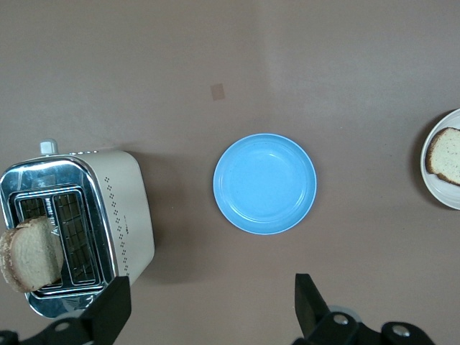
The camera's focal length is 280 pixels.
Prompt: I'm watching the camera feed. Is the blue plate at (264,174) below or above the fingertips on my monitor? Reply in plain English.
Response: In the picture, the blue plate at (264,174) is above the fingertips.

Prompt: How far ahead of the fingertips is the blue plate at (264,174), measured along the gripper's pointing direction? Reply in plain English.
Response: Looking down the gripper's axis, the fingertips are behind the blue plate at (264,174) by 39.1 centimeters.

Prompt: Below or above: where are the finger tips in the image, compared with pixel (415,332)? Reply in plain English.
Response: The finger tips appear above pixel (415,332) in the image.

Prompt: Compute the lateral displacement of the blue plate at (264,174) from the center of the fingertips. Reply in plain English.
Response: Relative to the jaws, the side-to-side position of the blue plate at (264,174) is 7.2 centimeters to the right.

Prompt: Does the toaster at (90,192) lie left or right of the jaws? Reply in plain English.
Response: Relative to the gripper, the toaster at (90,192) is on the left.

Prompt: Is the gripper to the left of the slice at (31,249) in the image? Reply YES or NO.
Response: NO

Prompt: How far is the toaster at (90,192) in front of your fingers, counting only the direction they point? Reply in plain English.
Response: Ignoring sideways offset, the toaster at (90,192) is ahead of the fingertips along the tool axis by 23.4 centimeters.

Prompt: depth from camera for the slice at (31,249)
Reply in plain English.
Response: The scene depth at the slice at (31,249) is 39.1 centimeters.

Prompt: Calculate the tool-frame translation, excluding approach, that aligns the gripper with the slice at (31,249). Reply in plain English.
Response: To center the slice at (31,249) on the tool axis, the gripper moves 27.5 centimeters to the left and 6.3 centimeters down.

